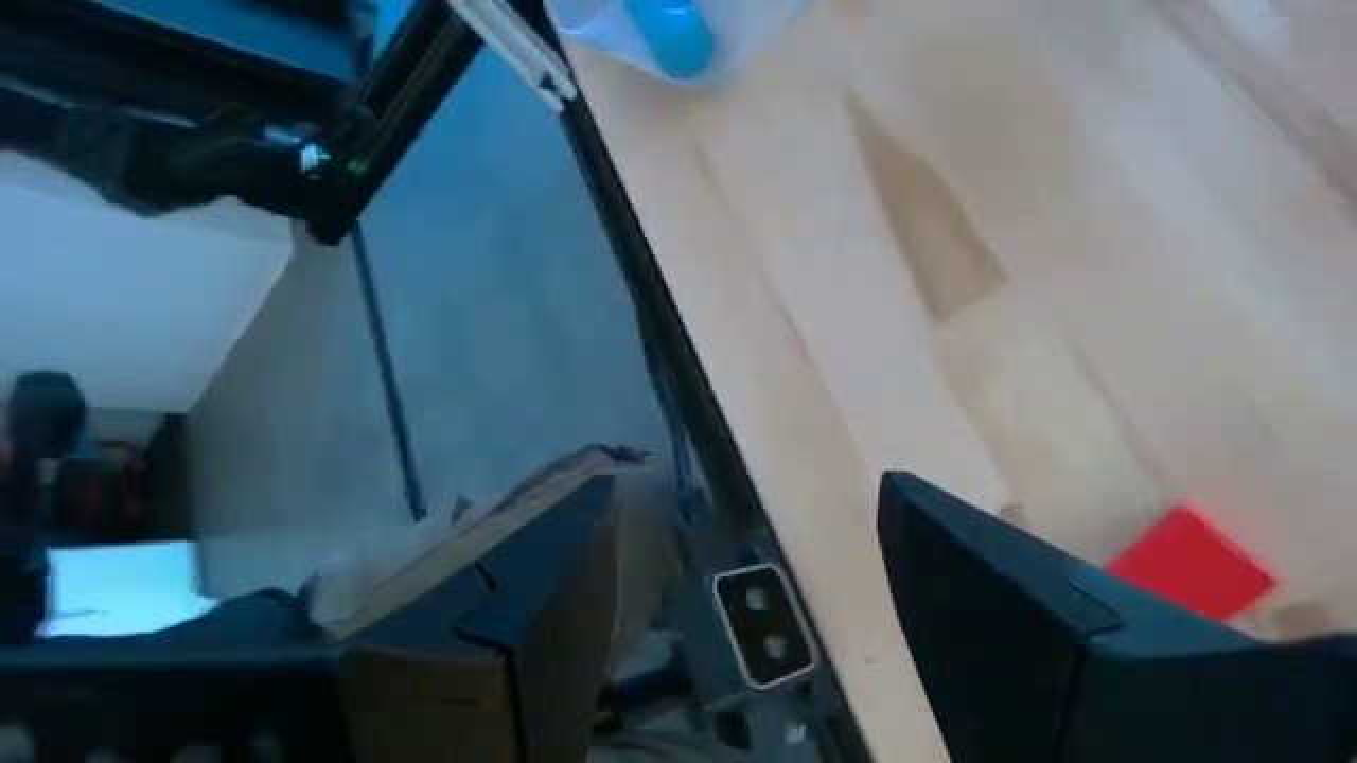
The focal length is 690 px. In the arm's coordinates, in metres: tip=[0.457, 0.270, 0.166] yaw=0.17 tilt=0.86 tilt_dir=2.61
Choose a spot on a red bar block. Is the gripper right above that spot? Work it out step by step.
Red bar block: pixel (1188, 562)
Going straight down, the gripper lands at: (1052, 496)
Offset right in the image ≈ 0.038 m
Offset up in the image ≈ -0.019 m
Image right, in the arm's axes = (cos(yaw), sin(yaw)) = (cos(0.17), sin(0.17)) = (0.986, 0.169)
Image up, in the arm's axes = (-sin(yaw), cos(yaw)) = (-0.169, 0.986)
Move = offset right × image right + offset up × image up = 0.038 × (0.986, 0.169) + (-0.019) × (-0.169, 0.986) = (0.041, -0.012) m
Target = tip + move = (0.457, 0.270) + (0.041, -0.012) = (0.498, 0.258) m
Length of the move = √(0.041² + (-0.012)²) = 0.043 m
Lined up (within 0.02 m)? 0.043 ≥ 0.02, so no
